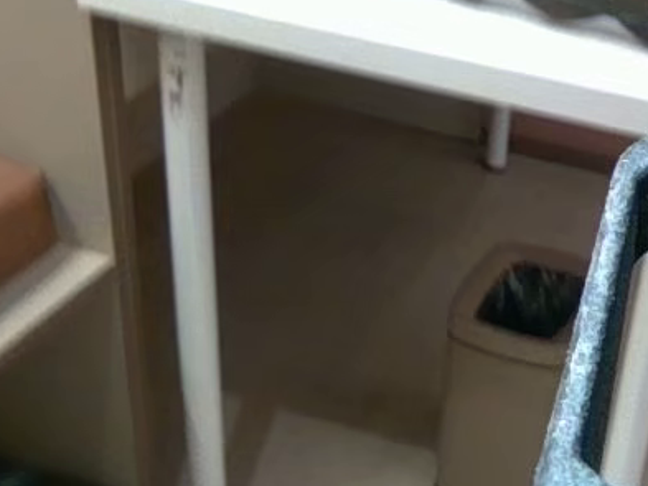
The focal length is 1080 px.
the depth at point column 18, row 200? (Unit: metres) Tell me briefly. About 1.07 m from the camera.
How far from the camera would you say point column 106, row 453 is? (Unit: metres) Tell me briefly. 1.28 m or so.
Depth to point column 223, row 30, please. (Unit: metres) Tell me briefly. It's 0.92 m away.
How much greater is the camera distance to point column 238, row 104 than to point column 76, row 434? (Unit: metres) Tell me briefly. 1.05 m.
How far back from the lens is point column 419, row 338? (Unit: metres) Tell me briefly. Its depth is about 1.69 m.
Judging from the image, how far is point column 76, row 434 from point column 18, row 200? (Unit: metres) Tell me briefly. That's roughly 0.33 m.
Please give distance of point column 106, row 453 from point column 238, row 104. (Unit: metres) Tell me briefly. About 1.17 m apart.
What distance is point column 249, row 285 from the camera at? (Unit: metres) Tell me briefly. Roughly 1.80 m from the viewpoint.
